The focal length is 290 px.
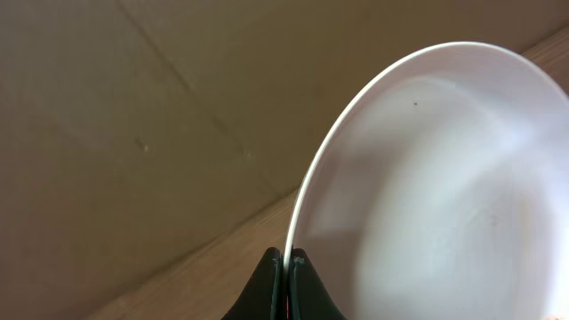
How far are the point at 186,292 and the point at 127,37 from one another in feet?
1.315

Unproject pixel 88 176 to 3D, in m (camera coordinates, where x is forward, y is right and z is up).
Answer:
(0.393, -0.271, -0.021)

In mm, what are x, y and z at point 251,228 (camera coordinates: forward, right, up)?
(512, -61, -119)

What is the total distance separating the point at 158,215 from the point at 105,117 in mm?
185

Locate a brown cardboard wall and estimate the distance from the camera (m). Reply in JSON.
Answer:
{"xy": [133, 106], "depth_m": 0.352}

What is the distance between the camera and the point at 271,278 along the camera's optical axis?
72mm

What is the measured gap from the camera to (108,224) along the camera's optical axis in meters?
0.453

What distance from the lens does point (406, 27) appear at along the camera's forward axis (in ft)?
1.273

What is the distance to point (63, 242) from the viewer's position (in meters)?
0.452

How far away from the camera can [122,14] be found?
294mm

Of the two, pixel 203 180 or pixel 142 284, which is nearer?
pixel 203 180

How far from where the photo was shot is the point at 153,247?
0.510 m

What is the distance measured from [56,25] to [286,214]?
0.383 meters

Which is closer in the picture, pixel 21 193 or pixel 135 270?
pixel 21 193

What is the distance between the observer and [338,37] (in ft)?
1.216

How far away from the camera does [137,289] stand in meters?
0.558

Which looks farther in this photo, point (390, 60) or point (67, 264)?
point (67, 264)

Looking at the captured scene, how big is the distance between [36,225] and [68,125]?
189 mm
